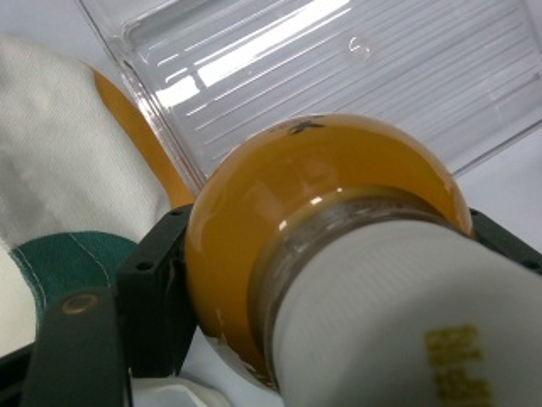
How much further away from here is point column 539, row 202 than the amber bulb at column 307, row 204?
Answer: 19.2 centimeters
How far back from the lens is point column 100, row 248?
Answer: 13.4 centimeters
Tell me the distance between the camera and point column 275, row 83.
Answer: 22.9 centimeters
Please tell me the depth of point column 261, row 105 as seen from the camera.
Answer: 22.9 centimeters
Any idea how far the amber bulb at column 307, row 204 is from point column 539, row 202?
Answer: 27.4 centimeters
So how far away from us is point column 7, row 306 in this picture?
Answer: 22.4 centimeters
What is the distance between the camera and point column 527, row 38?
Answer: 24.7 centimeters
